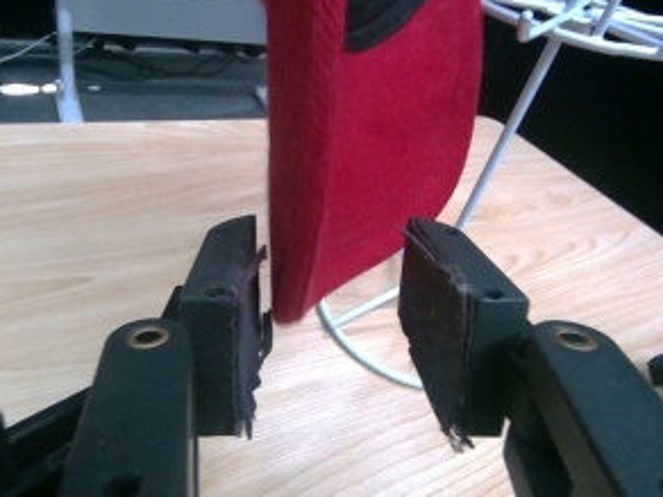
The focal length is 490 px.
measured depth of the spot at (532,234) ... 49 centimetres.
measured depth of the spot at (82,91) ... 158 centimetres.
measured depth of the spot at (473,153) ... 60 centimetres.
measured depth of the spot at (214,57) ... 210 centimetres.
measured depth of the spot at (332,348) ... 31 centimetres.
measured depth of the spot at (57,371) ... 24 centimetres.
